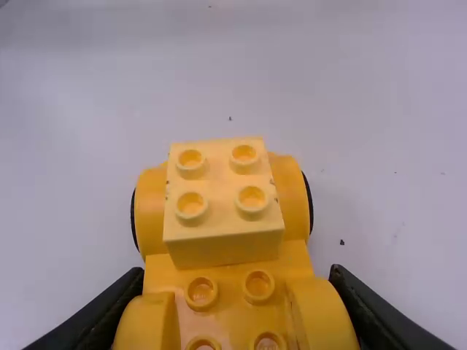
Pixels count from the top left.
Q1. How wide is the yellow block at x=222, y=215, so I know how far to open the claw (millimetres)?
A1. 31 millimetres

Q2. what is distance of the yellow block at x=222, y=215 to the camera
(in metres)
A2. 0.076 metres

